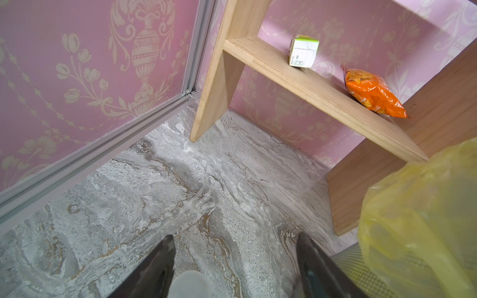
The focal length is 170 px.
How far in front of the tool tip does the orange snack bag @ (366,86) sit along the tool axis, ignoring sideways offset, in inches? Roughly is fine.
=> 11 inches.
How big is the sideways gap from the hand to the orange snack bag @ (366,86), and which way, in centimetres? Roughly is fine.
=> Right 25 centimetres.
